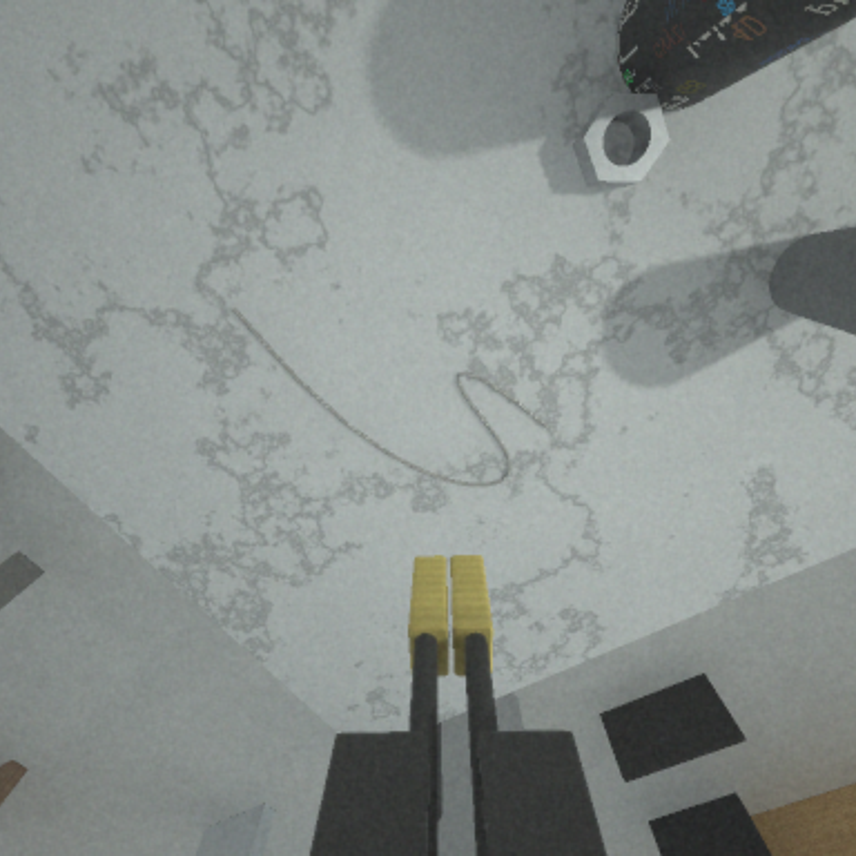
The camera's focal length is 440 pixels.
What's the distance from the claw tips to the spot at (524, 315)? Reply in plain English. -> Roughly 20.6 cm.
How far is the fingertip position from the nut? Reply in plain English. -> 25.1 cm in a straight line.
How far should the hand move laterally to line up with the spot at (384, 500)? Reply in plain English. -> 4.4 cm left, more or less.
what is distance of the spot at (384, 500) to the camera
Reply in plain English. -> The camera is 33.1 cm from the spot at (384, 500).
